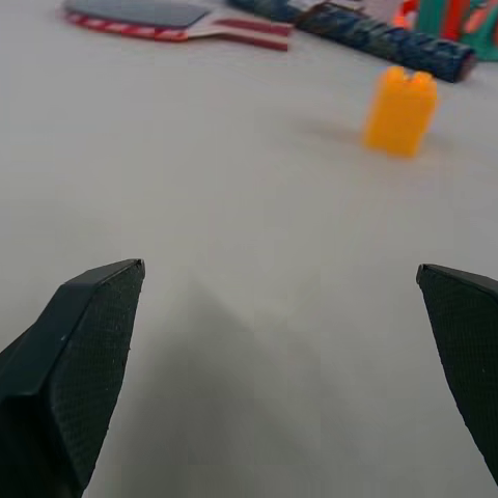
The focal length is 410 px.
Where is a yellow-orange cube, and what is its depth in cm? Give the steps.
Position in the image: (400, 111)
Edges: (389, 154), (413, 73)
Apparent size = √((413 - 389)² + (154 - 73)²) = 84 px
Physical size ≈ 4.6 cm
Depth = focal length × physical size / apparent size = 410 × 4.6 / 84 = 22.5 cm
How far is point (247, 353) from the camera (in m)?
0.114
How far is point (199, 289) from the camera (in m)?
0.130
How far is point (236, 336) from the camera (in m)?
0.118
